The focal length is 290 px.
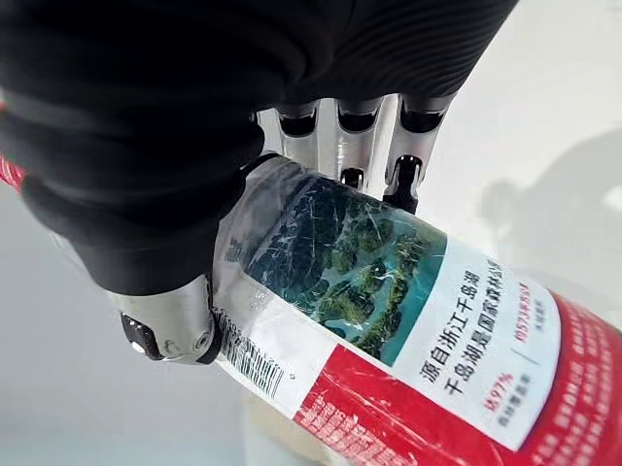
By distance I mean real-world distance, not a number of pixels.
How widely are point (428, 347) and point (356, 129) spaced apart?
9.3 cm

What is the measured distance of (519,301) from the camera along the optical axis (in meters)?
0.085

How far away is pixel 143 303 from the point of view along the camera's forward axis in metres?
0.070

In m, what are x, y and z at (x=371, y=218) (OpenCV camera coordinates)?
(0.022, -0.008, 0.093)

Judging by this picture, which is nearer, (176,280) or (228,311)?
(176,280)

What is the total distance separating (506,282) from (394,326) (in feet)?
0.135

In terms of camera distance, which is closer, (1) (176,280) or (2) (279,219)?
(1) (176,280)

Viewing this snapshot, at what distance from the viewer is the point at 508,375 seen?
0.073 meters

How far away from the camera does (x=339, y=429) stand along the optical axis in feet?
0.265

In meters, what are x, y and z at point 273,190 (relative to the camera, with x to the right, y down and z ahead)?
(-0.010, -0.018, 0.098)

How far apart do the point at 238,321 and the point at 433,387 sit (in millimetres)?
57

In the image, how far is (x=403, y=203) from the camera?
5.56 inches

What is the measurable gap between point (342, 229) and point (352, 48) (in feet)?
0.156

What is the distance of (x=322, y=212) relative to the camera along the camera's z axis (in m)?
0.093

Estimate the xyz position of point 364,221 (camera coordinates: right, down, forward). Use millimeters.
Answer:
(19, -7, 92)

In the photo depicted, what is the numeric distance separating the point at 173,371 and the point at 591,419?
889mm

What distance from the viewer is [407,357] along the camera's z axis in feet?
0.251

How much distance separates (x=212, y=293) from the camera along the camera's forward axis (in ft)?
0.300

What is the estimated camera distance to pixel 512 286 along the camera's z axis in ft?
0.292
